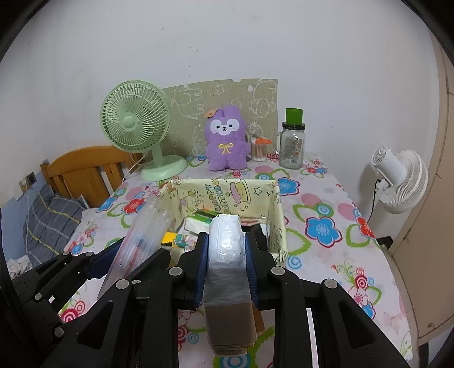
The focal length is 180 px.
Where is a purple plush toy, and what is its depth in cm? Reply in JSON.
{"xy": [227, 148], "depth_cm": 51.1}
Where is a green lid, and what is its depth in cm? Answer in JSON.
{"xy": [294, 115], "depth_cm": 43.3}
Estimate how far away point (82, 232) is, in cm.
33.7
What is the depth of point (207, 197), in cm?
31.2
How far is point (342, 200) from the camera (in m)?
0.367
